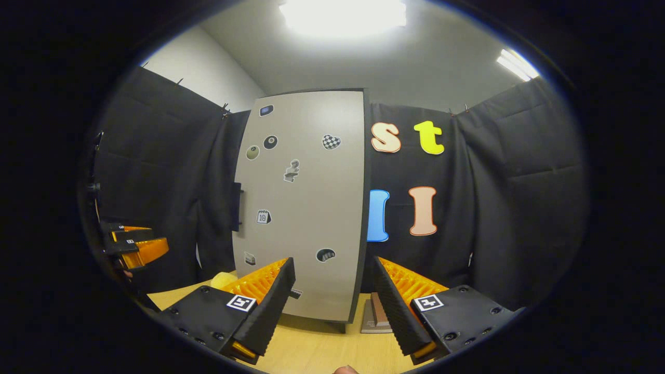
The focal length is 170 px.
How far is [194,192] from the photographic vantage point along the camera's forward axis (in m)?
0.937

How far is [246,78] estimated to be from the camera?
1.655m

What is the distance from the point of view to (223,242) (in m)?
0.860

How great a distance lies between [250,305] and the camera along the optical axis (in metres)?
0.059

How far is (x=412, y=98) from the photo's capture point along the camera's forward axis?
1016 millimetres

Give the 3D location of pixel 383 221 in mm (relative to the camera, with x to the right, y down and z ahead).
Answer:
(259, 179, 828)

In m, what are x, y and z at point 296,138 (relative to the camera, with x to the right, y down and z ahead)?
(-0.102, -0.166, 0.433)

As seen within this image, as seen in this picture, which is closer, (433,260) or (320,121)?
(320,121)

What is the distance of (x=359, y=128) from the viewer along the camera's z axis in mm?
422

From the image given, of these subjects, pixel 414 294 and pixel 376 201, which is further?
pixel 376 201

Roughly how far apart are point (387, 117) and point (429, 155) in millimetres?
383

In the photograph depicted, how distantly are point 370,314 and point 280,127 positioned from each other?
0.795 meters

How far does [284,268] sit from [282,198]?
316mm

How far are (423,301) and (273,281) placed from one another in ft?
0.330

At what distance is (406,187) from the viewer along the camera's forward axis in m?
0.847

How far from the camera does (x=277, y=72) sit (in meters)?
1.772

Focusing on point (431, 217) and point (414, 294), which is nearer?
point (414, 294)
